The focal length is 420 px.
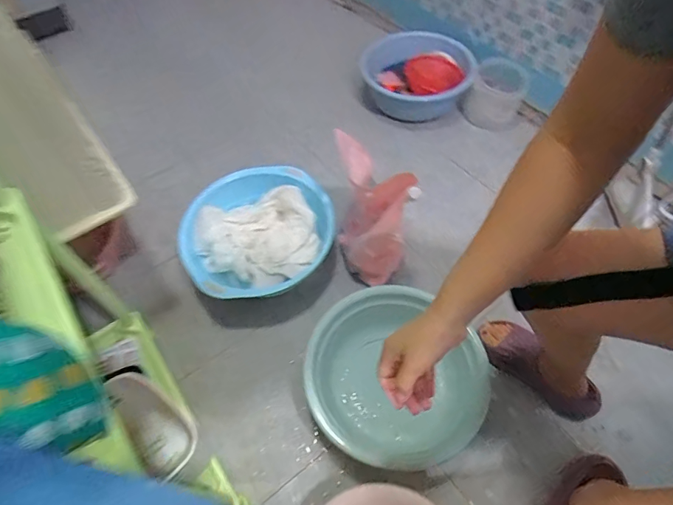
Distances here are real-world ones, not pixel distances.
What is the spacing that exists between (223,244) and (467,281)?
2.316 ft

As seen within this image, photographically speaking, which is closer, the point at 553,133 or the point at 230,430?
the point at 553,133

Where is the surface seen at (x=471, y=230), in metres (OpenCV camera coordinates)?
(0.374, -0.060, 1.169)

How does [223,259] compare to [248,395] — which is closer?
[248,395]

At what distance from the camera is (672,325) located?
0.806 metres

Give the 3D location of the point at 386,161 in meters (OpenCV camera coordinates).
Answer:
(0.143, -0.261, 1.204)

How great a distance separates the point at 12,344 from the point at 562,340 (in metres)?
0.916

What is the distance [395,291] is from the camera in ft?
2.919

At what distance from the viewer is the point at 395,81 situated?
1411 mm

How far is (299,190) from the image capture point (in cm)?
106.2

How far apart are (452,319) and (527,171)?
6.34 inches

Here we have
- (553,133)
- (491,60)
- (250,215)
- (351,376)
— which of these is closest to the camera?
(553,133)

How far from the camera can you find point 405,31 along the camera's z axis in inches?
55.26

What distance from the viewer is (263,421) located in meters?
0.863

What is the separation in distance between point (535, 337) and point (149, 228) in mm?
953

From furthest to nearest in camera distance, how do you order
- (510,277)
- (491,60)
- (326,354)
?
(491,60) → (326,354) → (510,277)

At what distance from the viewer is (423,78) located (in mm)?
1349

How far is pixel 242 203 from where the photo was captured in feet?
3.448

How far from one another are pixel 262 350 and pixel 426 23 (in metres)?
1.161

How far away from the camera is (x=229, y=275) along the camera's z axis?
973 millimetres

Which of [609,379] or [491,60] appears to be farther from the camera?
[491,60]

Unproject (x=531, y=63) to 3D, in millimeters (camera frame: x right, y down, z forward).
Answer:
(547, -530, 1179)

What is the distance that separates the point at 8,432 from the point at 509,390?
0.860 m
